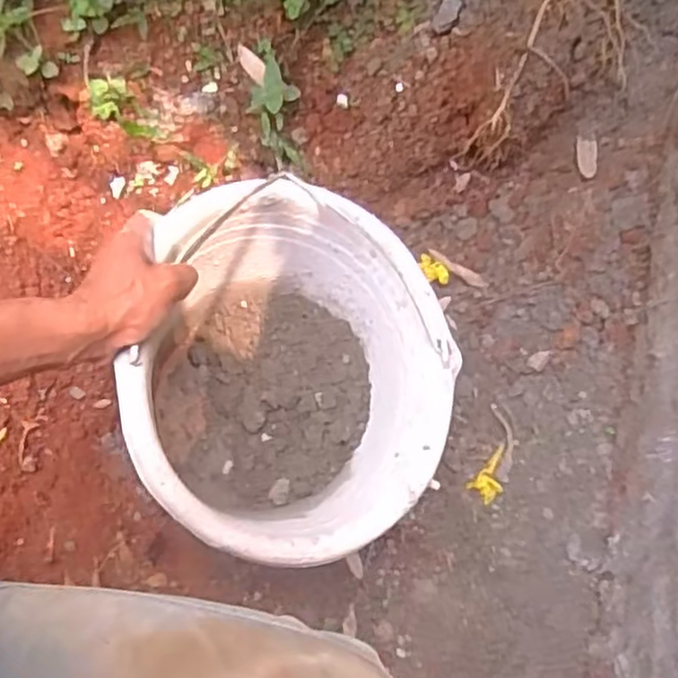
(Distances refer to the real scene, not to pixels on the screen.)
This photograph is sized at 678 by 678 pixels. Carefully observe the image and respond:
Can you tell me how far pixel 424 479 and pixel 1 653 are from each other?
1.035 feet

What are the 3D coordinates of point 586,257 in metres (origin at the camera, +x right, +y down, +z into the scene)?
(0.245, -0.080, 0.742)

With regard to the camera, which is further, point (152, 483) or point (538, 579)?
point (538, 579)

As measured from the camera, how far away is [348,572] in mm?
701

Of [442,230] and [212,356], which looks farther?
[442,230]

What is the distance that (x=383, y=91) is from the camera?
0.765 meters

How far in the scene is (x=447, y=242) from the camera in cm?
80.1

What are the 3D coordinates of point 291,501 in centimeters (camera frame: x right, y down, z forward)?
(-4.5, 15.4, 67.1)

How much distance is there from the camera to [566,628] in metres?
0.657

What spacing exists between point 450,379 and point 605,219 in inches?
10.99

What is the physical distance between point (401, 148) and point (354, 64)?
0.105 metres

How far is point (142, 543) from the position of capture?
67.9 centimetres

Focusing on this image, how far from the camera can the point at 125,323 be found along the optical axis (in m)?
0.479

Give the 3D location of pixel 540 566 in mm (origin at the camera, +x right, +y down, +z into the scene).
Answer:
(188, 215, 685)

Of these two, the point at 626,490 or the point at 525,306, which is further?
the point at 525,306

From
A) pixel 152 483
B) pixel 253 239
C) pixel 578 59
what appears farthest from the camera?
pixel 578 59

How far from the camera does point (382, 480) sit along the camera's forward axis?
57.7 cm

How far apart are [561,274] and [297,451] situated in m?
0.324

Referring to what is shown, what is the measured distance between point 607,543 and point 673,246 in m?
0.279

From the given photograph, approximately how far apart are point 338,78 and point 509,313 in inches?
12.10

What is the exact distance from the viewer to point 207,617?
37.2 cm

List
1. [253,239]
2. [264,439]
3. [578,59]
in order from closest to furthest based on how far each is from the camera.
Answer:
[253,239] < [264,439] < [578,59]

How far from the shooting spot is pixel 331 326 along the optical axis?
694mm
